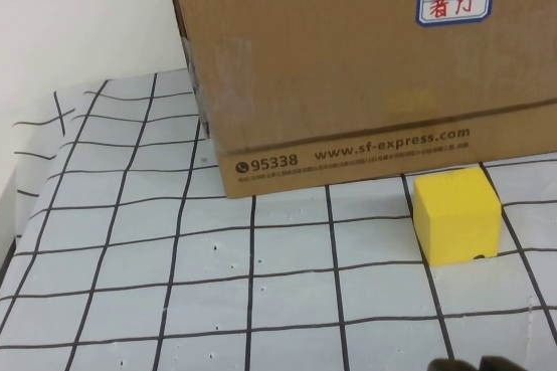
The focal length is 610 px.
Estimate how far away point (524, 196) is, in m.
0.35
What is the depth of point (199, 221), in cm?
39.1
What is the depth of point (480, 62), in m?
0.34
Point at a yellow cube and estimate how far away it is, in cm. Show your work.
Pixel: (455, 214)
Opposite edges: (450, 171), (465, 261)
Span in the image = √((465 - 450)² + (261 - 171)²) = 91 px
True span ≈ 4.9 cm
Distance from the camera = focal length · true span / span in the image = 610 · 4.9 / 91 = 32.8 cm
